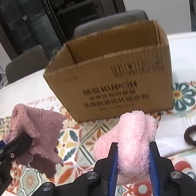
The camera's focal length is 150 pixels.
### Compare the depth of the light pink fluffy cloth @ (134, 134) and the dark brown scrunchie @ (195, 136). Which is farther?
The dark brown scrunchie

### what is distance of the box @ (116, 83) to the camera
About 25.4 cm

### What is the depth value of the point at (191, 130)?
About 21.4 cm

### I'd like the distance from the camera to the white cloth @ (169, 141).
About 23.5 cm

### The point at (69, 91) — depth?
About 28.8 cm

### How far away from the viewer does the point at (138, 133) sit?
About 10.2 cm

### Which one is more in the foreground, the point at (31, 126) or the point at (105, 7)?
The point at (31, 126)

### The point at (61, 148): less than 20 cm from camera?
No

